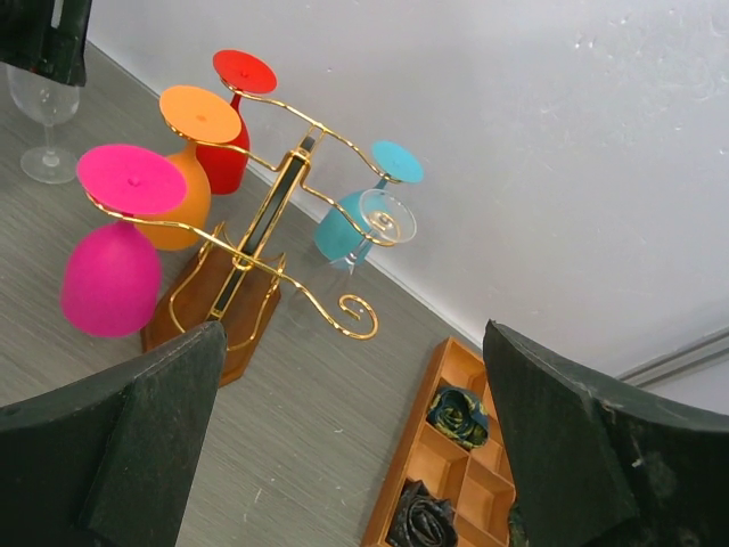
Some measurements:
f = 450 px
1. Between the spot at pixel (447, 313) and the spot at pixel (128, 320), which is at greater depth?
the spot at pixel (447, 313)
2. I need the depth offset of the spot at pixel (180, 76) relative to the spot at pixel (514, 509), please. Use cm. Roughly is fine. Write numbers in words.
eighteen centimetres
3. Please tell me whether the spot at pixel (448, 341) or the spot at pixel (321, 377) is farther from the camera.
the spot at pixel (448, 341)
4. Along the viewing direction, how far away is the spot at pixel (558, 391)? Use cm. Roughly is fine. Write numbers in words.
nine centimetres
5. So how far is the spot at pixel (558, 391) from the spot at pixel (321, 377)? Use cm. Roughly is fine. Write numbers in words.
fifty-seven centimetres
